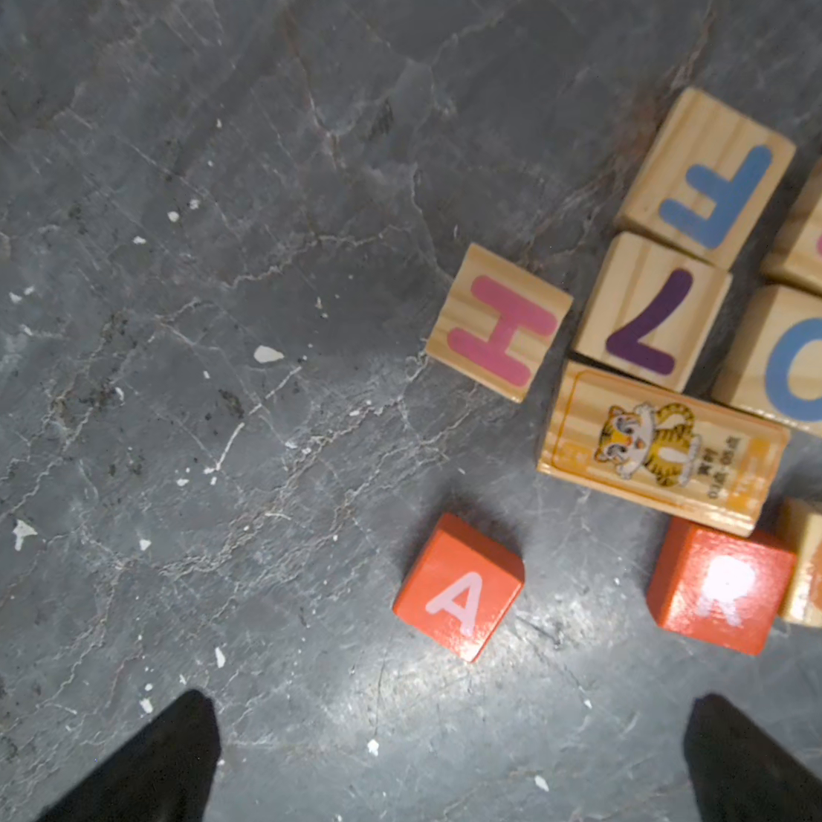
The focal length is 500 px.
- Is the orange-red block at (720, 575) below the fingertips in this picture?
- No.
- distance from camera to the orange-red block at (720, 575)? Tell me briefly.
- The estimated depth of the orange-red block at (720, 575) from the camera is 13.7 centimetres.
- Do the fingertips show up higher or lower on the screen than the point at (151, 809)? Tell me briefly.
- In the image, the fingertips appear higher than the point at (151, 809).
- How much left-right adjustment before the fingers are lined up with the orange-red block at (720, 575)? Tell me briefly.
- Taken left-right from the claw, the orange-red block at (720, 575) is located 7.1 centimetres right.
